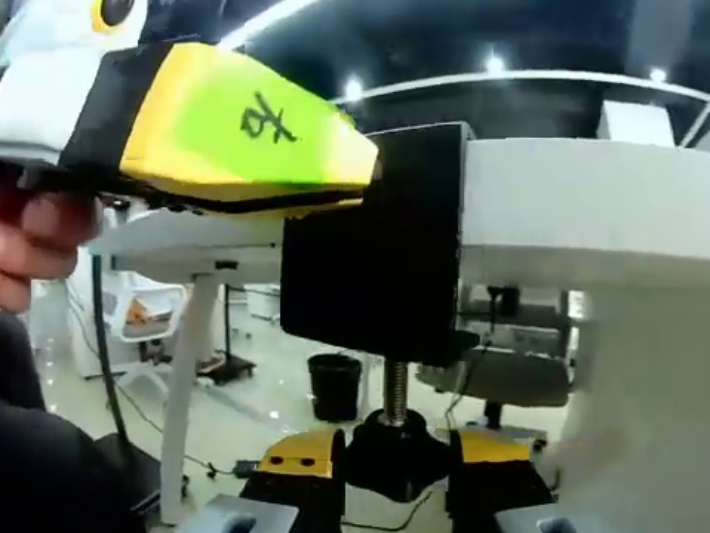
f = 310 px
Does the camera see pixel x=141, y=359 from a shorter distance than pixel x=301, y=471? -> no
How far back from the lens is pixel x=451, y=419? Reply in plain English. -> Pixel x=451, y=419 has a depth from the camera of 1.38 meters.
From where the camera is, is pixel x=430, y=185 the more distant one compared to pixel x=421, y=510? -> no
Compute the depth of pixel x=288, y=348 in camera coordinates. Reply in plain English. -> In this image, the depth of pixel x=288, y=348 is roughly 2.64 meters.
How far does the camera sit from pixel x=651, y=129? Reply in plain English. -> The range from the camera to pixel x=651, y=129 is 2.00 meters.
